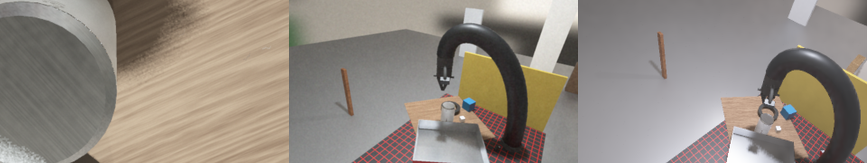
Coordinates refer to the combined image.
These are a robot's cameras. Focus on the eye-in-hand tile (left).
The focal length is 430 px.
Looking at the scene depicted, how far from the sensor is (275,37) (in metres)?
0.277

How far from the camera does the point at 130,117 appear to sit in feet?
0.944

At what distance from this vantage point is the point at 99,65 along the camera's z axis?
14.9cm

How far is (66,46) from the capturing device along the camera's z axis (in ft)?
0.476
